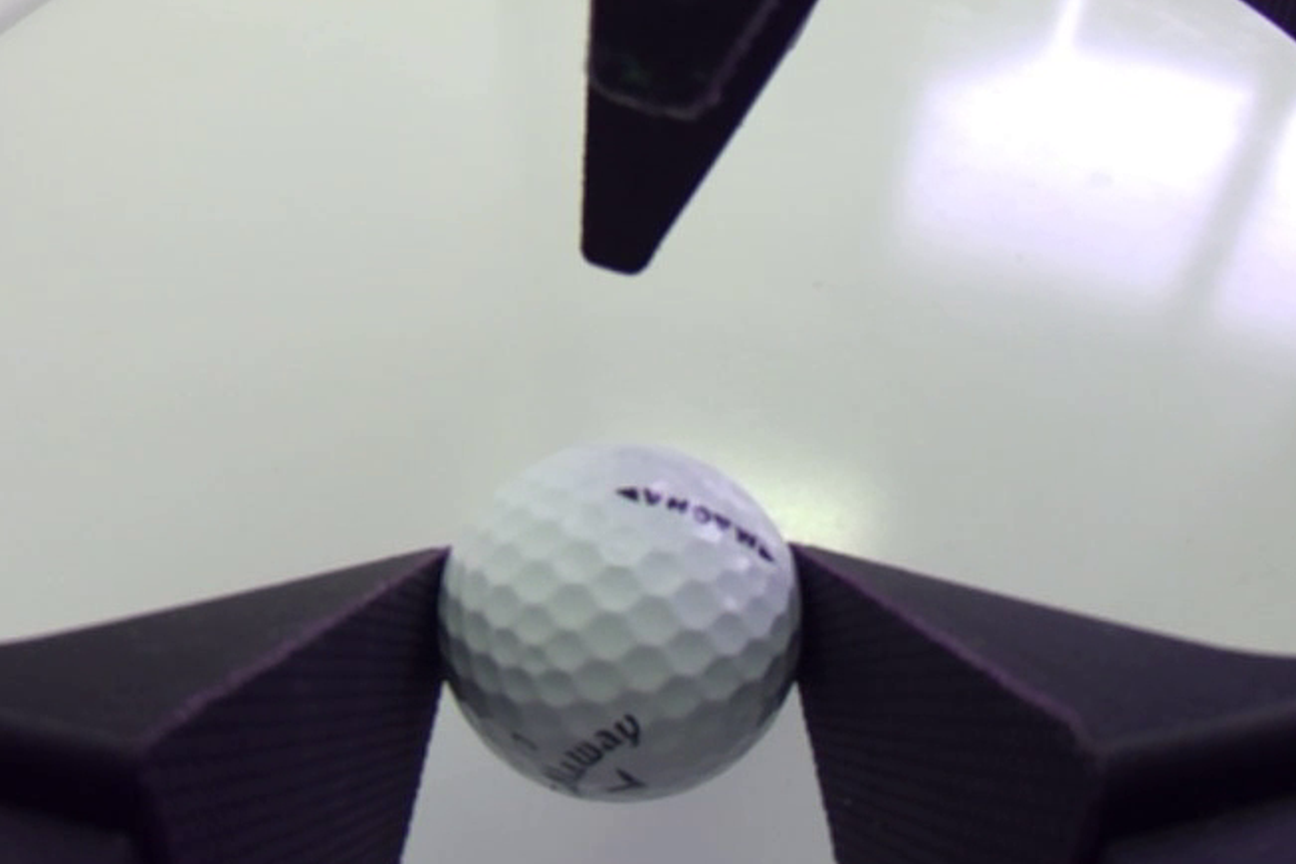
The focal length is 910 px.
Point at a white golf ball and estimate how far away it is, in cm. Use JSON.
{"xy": [622, 568], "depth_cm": 11.1}
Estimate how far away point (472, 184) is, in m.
0.369
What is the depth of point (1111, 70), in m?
0.453
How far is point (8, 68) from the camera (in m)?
0.486
